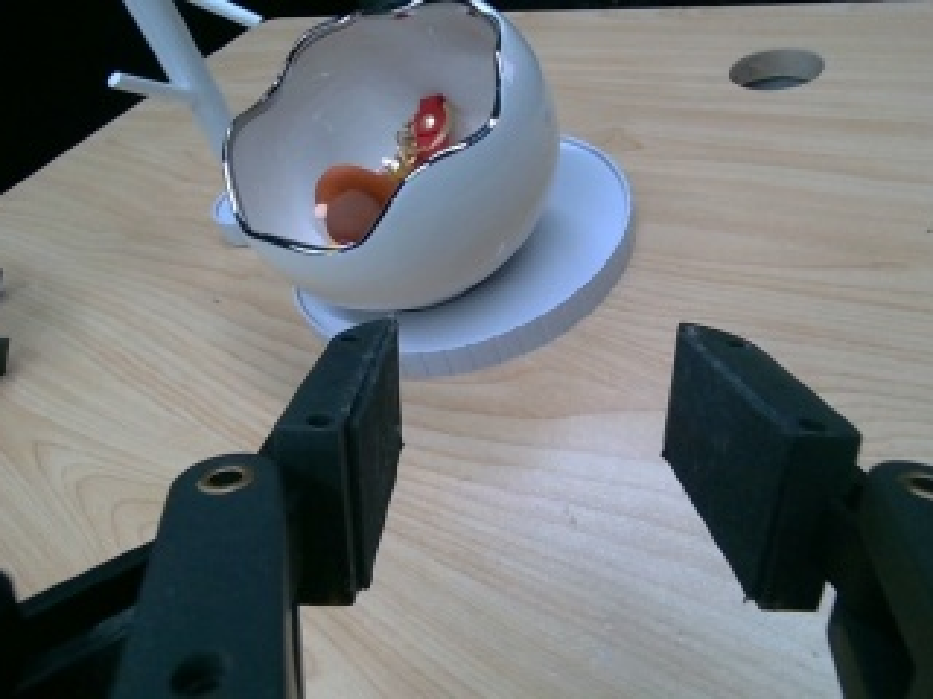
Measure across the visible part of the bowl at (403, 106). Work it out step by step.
Physical span ≈ 13.3 cm
Edge pixels: (230, 186), (558, 132)
Apparent span = √((558 − 230)² + (186 − 132)²) = 332 px
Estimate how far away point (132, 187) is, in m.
0.471
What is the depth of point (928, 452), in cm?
19.0
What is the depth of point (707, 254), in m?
0.270
